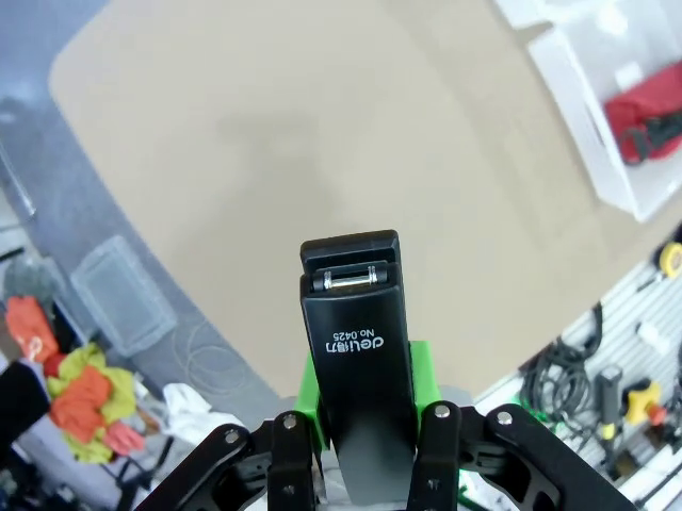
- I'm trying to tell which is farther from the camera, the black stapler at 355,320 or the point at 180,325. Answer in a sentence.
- Given the black stapler at 355,320 and the point at 180,325, the farther one from the lens is the point at 180,325.
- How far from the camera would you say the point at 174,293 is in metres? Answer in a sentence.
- Judging by eye, the point at 174,293 is 1.279 m from the camera.
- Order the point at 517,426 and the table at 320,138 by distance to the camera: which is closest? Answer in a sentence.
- From the camera's viewpoint, the closer of the point at 517,426 and the table at 320,138 is the point at 517,426.
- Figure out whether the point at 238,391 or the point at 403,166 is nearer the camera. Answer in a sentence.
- In the depth comparison of the point at 403,166 and the point at 238,391, the closer one is the point at 403,166.
